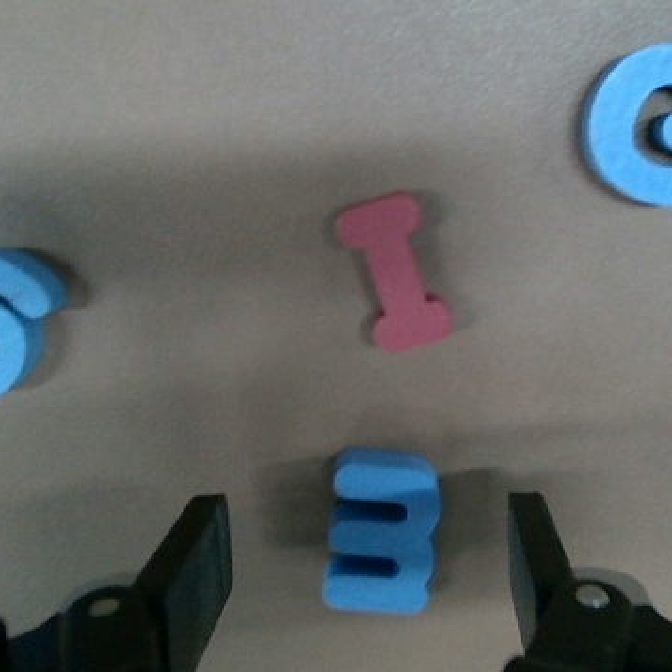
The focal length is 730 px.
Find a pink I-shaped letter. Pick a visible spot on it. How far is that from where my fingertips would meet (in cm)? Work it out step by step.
Where the fingertips would meet: at (368, 524), depth ≈ 16.4 cm
Pink I-shaped letter: at (377, 226), depth ≈ 14.4 cm
Forward = object depth − fingertip depth = 14.4 − 16.4 = -2.0 cm
Right of the fingertips ≈ 0.3 cm
Down from the fingertips ≈ -6.6 cm
Distance = √(forward² + right² + down²) = √((-2.0)² + 0.3² + (-6.6)²) = 6.9 cm
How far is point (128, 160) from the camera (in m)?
0.147
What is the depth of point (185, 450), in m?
0.160
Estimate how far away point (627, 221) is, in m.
0.153
